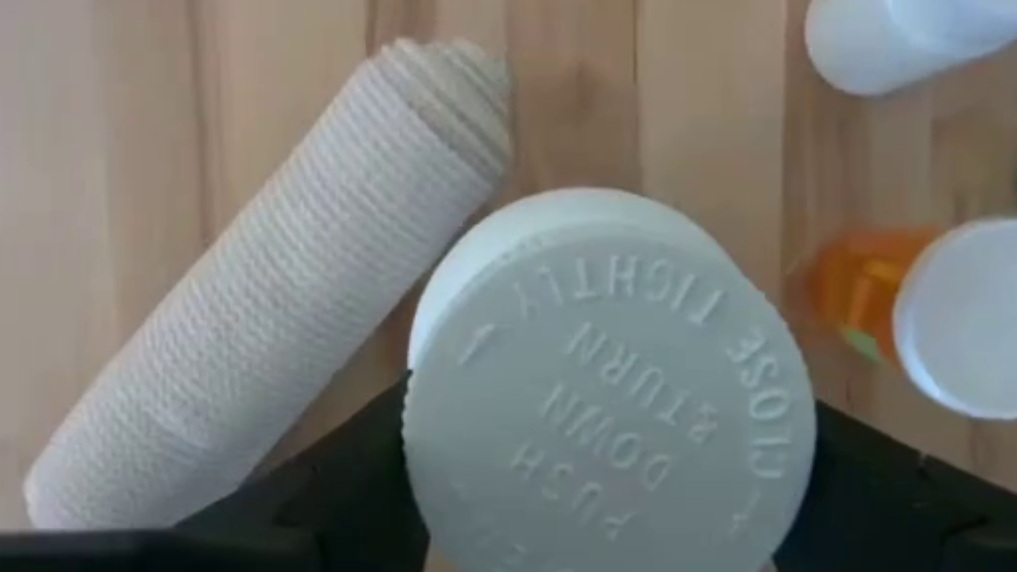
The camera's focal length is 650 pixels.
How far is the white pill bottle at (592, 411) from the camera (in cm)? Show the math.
Physical span ≈ 5.0 cm
Endpoints: (406, 393), (815, 433)
Span in pixels = √((815 - 406)² + (433 - 393)²) = 411 px
Distance = focal length · physical span / span in pixels = 650 · 5.0 / 411 = 7.9 cm
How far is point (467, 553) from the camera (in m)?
0.08
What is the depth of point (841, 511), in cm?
7.5
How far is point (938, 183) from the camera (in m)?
0.19
